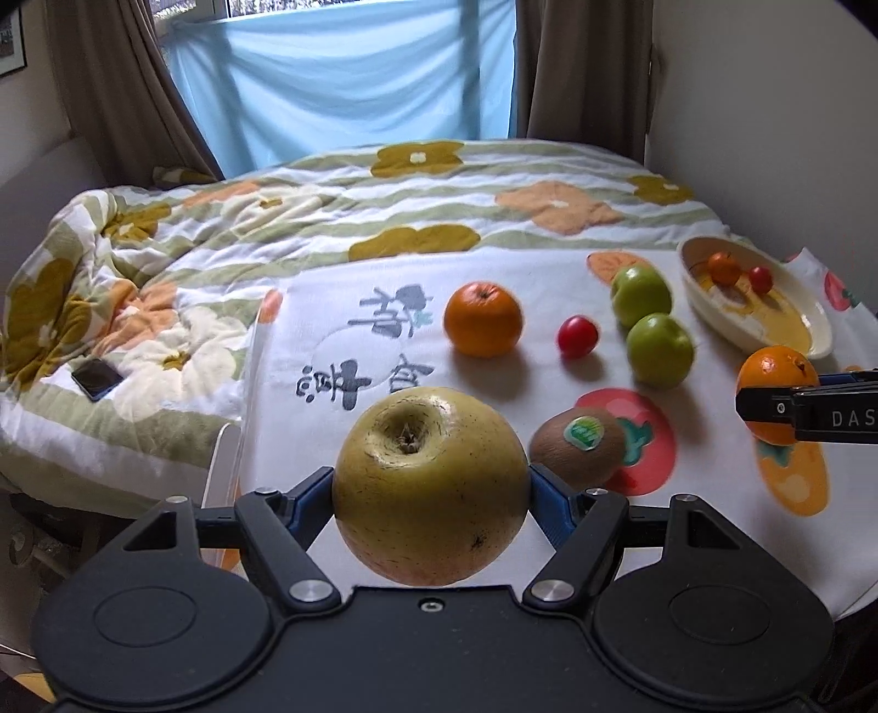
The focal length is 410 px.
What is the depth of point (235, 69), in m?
1.061
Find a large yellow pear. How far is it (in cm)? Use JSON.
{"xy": [431, 483], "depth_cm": 10.9}
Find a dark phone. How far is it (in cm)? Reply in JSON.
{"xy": [97, 379], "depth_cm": 56.6}
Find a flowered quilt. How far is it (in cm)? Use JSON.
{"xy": [164, 247], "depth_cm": 82.0}
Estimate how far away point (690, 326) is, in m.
0.318
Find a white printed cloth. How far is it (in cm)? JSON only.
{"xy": [329, 306], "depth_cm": 35.0}
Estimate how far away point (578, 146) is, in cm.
117.8
